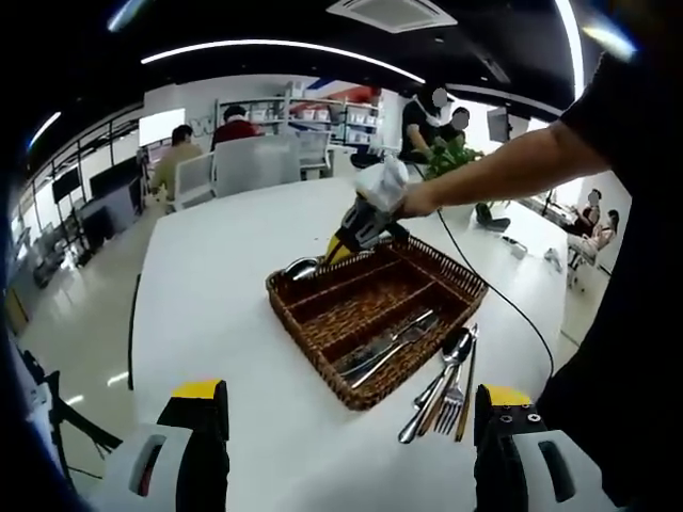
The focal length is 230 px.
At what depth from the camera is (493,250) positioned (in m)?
0.641

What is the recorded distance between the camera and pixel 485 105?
3.402 meters

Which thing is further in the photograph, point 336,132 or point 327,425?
point 336,132

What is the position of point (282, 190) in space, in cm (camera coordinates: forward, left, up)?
(90.0, 31.3, 37.5)

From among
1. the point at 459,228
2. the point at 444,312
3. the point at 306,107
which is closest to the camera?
the point at 444,312

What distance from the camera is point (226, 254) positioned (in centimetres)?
48.7

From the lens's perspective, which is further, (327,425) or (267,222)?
(267,222)

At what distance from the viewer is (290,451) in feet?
0.635

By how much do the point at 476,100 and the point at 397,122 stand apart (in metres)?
2.221

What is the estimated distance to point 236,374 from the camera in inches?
10.16

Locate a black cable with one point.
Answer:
(506, 299)

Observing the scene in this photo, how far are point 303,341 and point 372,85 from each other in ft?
19.423

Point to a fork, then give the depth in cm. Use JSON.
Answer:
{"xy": [453, 395], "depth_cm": 26.4}

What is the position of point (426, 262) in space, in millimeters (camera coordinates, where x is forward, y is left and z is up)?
(503, -168, 30)

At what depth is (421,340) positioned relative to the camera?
1.105ft

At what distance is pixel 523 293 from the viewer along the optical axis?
46.9cm

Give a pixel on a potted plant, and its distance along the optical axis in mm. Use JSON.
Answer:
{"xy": [448, 160], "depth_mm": 672}

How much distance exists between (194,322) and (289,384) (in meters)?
0.206

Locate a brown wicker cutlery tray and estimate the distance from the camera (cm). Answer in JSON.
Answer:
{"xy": [310, 347], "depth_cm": 26.7}

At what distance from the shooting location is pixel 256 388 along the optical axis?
0.250 m

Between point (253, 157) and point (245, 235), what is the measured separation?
2.183ft
